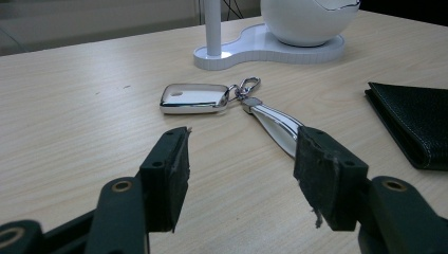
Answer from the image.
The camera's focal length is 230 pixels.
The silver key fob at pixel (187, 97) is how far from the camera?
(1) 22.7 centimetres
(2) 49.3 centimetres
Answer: 1
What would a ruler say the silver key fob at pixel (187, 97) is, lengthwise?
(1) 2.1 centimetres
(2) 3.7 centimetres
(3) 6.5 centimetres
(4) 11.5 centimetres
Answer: 3
